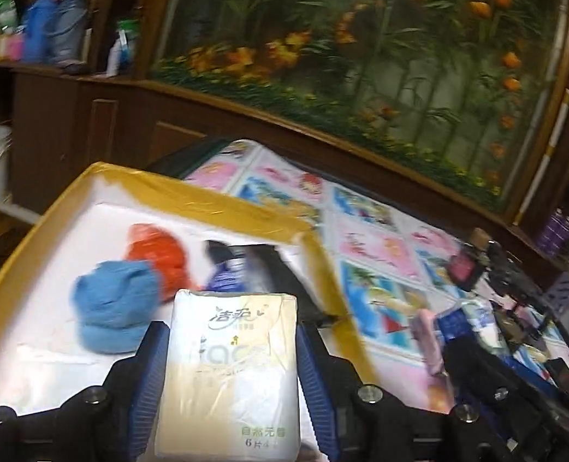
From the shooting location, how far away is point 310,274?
0.317m

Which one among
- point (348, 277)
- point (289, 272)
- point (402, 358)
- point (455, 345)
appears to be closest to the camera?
point (455, 345)

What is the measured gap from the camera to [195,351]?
0.109 m

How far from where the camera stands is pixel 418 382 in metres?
0.270

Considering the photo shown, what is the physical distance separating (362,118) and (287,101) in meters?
0.328

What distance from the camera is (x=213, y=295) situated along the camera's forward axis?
4.89 inches

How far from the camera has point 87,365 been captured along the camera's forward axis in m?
0.162

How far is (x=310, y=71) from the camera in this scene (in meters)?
1.278

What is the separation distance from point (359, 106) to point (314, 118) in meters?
0.203

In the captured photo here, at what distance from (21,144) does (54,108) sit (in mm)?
308

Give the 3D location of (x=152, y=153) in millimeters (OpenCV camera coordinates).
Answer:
(-580, -352, 1383)

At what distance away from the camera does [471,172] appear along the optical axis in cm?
141.0

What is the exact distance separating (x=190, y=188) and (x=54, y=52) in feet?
4.714

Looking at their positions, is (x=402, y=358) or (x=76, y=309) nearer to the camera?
(x=76, y=309)

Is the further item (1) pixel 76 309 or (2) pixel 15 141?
(2) pixel 15 141

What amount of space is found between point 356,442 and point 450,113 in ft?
5.172

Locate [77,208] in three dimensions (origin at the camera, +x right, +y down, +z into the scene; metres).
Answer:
(-0.182, -0.021, 0.256)

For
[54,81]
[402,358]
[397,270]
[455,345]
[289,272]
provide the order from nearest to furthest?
[455,345]
[289,272]
[402,358]
[397,270]
[54,81]

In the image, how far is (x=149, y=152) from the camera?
138.1 centimetres

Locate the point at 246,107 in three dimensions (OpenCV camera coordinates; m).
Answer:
(-0.144, -0.497, 1.285)

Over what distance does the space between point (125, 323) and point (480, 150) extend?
1.653 metres

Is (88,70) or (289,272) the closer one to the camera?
(289,272)

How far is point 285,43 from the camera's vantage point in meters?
1.205
